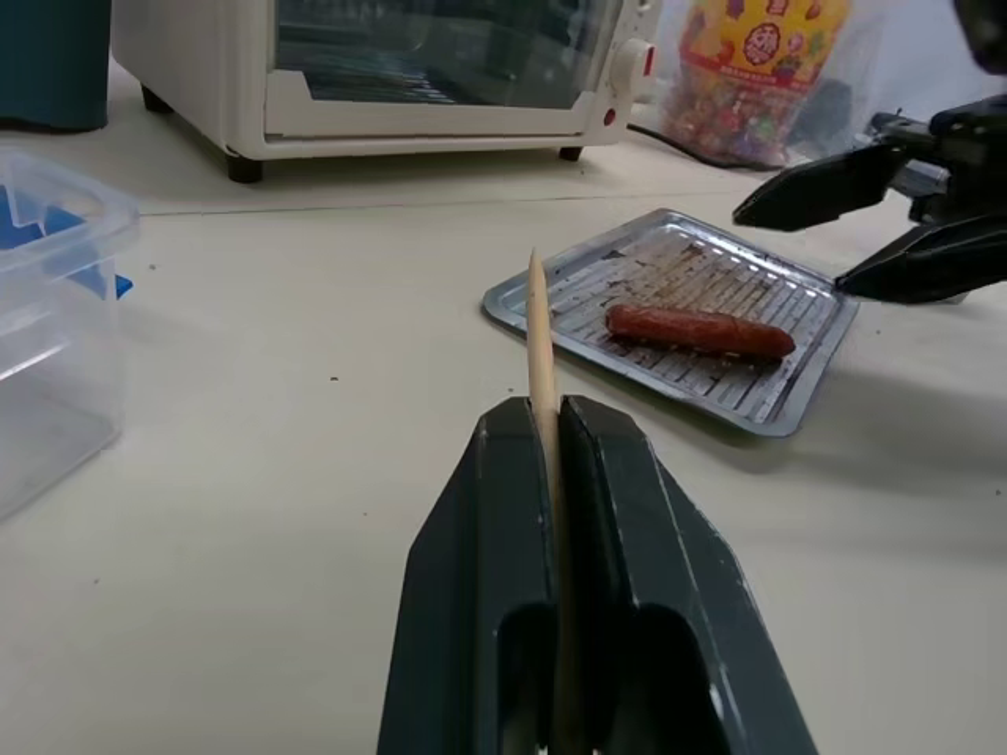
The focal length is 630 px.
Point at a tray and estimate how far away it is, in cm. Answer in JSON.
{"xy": [666, 258], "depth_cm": 37.9}
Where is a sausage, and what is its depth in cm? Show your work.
Position in the image: (721, 334)
Edges: (606, 314), (795, 346)
Apparent span = √((795 - 606)² + (346 - 314)²) = 192 px
True span ≈ 9.0 cm
Depth = focal length · true span / apparent span = 630 · 9.0 / 192 = 29.5 cm
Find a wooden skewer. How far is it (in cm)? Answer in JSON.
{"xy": [568, 722], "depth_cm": 6.6}
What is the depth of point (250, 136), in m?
0.32
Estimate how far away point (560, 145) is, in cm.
47.3
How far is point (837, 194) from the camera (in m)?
0.27
